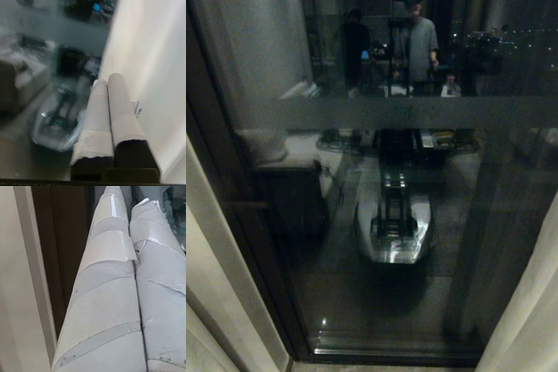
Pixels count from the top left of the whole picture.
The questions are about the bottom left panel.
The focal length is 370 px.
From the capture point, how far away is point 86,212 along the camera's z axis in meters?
0.703

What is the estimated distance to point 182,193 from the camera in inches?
26.09

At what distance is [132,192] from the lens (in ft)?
2.196

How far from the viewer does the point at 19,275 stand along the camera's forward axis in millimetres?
700

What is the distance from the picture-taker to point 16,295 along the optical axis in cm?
74.8

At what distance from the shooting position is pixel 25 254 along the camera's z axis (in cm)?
65.6

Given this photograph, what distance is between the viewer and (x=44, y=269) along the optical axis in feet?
2.691
